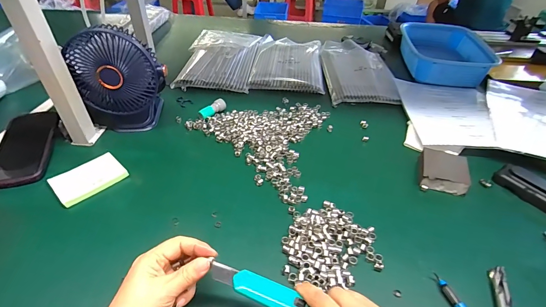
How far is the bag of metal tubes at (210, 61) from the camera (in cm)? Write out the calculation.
Edges: (170, 87), (262, 36)
Real span ≈ 28.5 cm
Span in the image = sqrt((262 - 170)^2 + (87 - 36)^2) = 105 px
Focal length ≈ 300 px
Depth = focal length * real span / span in the image = 300 * 28.5 / 105 = 81.4 cm
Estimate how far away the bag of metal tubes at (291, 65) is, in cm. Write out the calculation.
Edges: (248, 79), (323, 79)
Real span ≈ 20.5 cm
Span in the image = 323 - 248 = 75 px
Depth = focal length * real span / span in the image = 300 * 20.5 / 75 = 82.0 cm
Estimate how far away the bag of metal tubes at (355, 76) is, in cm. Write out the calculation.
Edges: (324, 76), (393, 76)
Real span ≈ 18.7 cm
Span in the image = 393 - 324 = 69 px
Depth = focal length * real span / span in the image = 300 * 18.7 / 69 = 81.3 cm
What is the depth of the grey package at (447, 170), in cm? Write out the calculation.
Edges: (419, 168), (471, 181)
Real span ≈ 8.8 cm
Span in the image = sqrt((471 - 419)^2 + (181 - 168)^2) = 54 px
Depth = focal length * real span / span in the image = 300 * 8.8 / 54 = 48.9 cm
